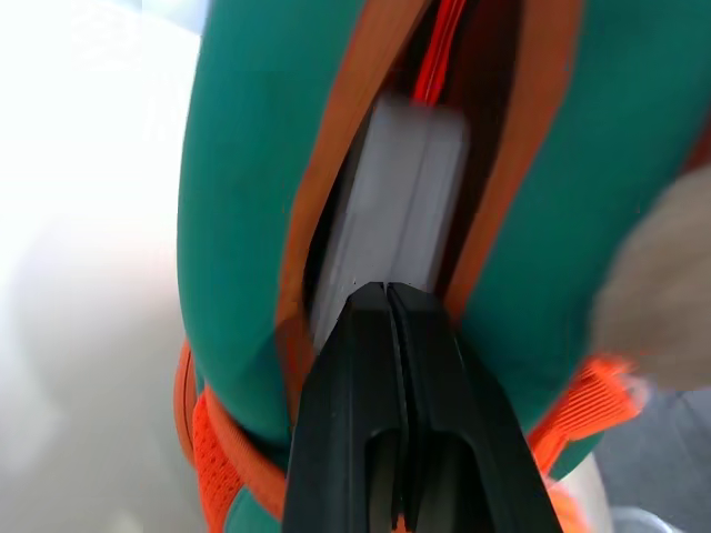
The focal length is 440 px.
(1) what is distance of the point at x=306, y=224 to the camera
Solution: 85 mm.
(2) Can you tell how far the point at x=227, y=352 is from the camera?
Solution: 89 mm.
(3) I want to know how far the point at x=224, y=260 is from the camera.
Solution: 81 mm.
